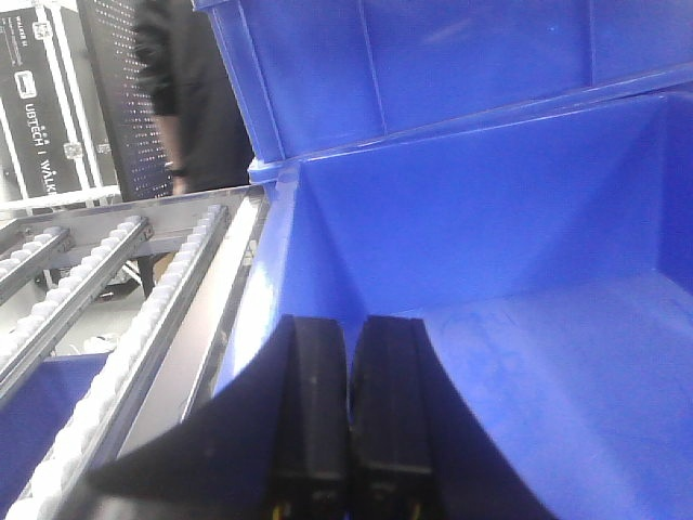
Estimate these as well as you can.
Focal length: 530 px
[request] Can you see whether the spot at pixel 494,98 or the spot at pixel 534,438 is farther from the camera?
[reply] spot at pixel 494,98
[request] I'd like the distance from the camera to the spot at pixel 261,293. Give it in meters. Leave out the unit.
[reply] 0.28
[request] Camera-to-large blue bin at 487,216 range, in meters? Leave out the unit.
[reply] 0.48
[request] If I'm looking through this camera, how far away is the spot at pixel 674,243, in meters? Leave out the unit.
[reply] 0.49
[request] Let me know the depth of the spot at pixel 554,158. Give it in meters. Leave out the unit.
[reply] 0.47
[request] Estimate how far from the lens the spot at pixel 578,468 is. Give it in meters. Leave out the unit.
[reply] 0.34
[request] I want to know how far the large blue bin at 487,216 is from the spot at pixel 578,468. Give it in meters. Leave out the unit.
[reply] 0.22
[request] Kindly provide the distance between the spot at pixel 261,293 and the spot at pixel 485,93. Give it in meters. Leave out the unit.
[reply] 0.33
